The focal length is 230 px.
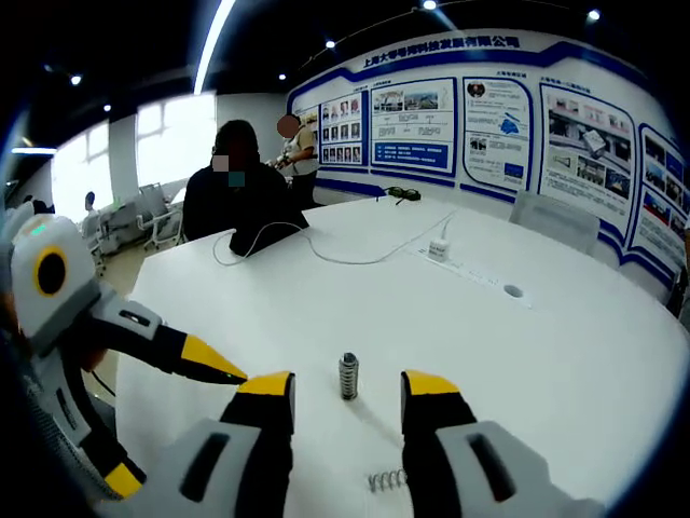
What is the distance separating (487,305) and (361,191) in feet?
9.890

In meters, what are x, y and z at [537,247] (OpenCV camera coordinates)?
(0.589, -0.060, 0.526)

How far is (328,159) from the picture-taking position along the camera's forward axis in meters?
3.422

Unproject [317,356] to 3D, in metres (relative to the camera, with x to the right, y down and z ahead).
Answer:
(-0.034, 0.098, 0.233)

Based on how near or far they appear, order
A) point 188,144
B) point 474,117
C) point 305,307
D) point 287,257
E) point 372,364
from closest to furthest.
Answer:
point 372,364 → point 305,307 → point 287,257 → point 474,117 → point 188,144

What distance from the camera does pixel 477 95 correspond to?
4.507ft

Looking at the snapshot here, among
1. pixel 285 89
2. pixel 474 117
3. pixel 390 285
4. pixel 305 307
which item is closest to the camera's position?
pixel 305 307

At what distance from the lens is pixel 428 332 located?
262mm

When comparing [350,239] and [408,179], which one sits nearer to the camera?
[350,239]

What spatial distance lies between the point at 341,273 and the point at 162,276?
15.95 inches

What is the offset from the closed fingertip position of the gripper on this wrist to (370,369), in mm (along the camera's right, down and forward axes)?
(18, 45, 92)

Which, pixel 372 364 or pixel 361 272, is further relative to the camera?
pixel 361 272

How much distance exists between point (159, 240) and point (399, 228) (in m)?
2.362

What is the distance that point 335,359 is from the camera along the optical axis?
229 millimetres

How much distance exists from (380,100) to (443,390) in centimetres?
301.5

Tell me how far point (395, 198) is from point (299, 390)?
3.137 ft

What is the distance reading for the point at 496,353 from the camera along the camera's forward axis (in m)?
0.219

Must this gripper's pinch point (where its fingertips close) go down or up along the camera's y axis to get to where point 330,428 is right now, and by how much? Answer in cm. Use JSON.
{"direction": "down", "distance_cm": 7.6}

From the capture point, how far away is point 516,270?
1.309ft

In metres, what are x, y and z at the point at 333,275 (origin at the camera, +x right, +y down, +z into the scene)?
(-0.026, 0.015, 0.387)

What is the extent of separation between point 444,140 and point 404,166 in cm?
61.2

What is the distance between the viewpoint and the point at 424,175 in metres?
2.226

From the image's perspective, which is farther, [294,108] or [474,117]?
[294,108]

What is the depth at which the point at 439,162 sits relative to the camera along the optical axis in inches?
79.62

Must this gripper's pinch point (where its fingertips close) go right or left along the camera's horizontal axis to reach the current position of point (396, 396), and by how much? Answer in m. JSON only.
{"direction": "right", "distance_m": 0.041}

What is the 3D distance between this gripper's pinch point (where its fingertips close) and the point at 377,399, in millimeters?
89

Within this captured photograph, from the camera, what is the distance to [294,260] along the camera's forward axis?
44.1 centimetres
